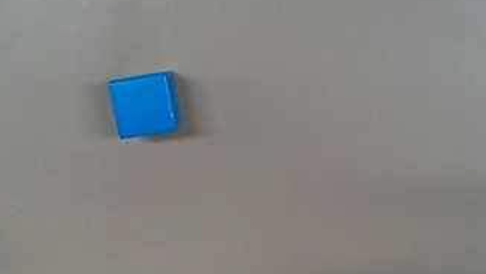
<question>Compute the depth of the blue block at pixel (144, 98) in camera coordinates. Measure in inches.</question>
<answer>~19.0 inches</answer>
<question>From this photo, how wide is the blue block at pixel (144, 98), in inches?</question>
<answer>~2.1 inches</answer>
